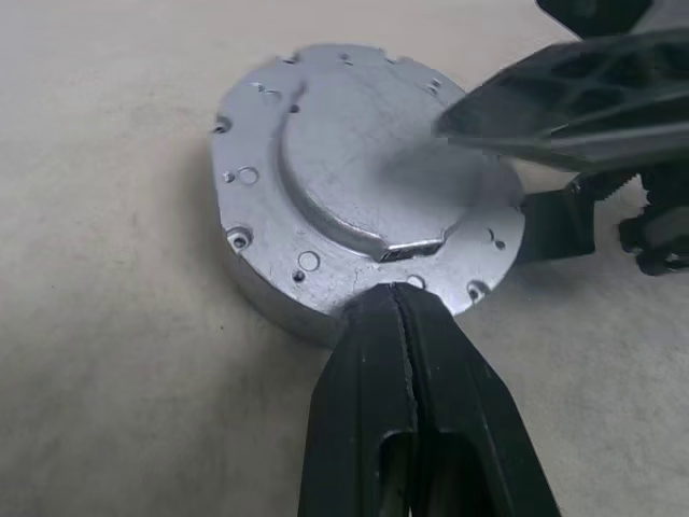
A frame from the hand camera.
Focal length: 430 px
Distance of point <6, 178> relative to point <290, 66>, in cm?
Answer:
9.3
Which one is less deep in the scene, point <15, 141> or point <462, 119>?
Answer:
point <462, 119>
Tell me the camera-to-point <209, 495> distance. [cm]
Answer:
9.2
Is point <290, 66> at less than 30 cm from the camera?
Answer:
Yes.
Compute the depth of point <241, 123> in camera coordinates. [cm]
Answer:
11.1
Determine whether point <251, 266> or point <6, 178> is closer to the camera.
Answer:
point <251, 266>
